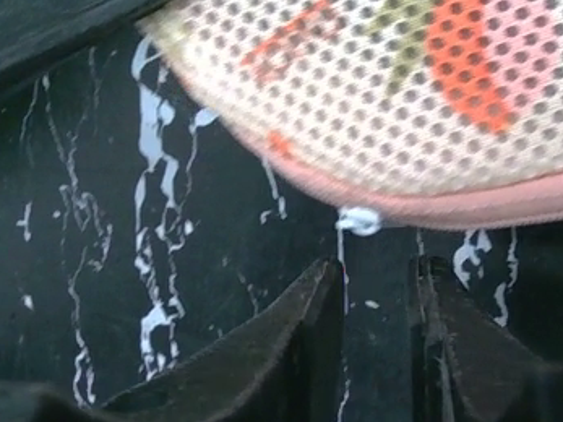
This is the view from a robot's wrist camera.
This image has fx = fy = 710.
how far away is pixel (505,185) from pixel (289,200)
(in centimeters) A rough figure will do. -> approx 13 centimeters
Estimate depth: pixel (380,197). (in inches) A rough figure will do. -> Maybe 5 inches.
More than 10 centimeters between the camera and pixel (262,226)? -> yes
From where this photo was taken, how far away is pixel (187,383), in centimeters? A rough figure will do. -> 8 centimeters or so.
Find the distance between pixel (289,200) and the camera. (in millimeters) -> Pixel (289,200) sits about 240 millimeters away.
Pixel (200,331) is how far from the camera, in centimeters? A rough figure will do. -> I'd say 27 centimeters.
